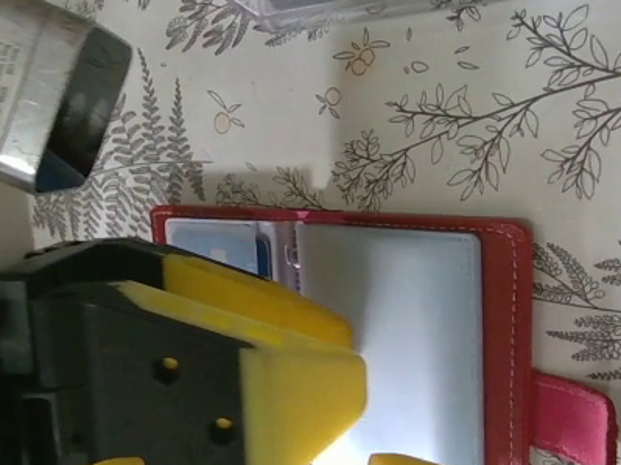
**Question:** Report the depth value at the point at 553,97.
**Answer:** 15.4 cm or so.

**Question:** Estimate the distance from the camera to the point at 377,143.
**Answer:** That's 18.7 cm.

**Question:** depth of the point at 568,76
**Answer:** That's 15.1 cm.

**Question:** What's the range from the camera to the point at 329,160?
**Answer:** Close to 19.9 cm.

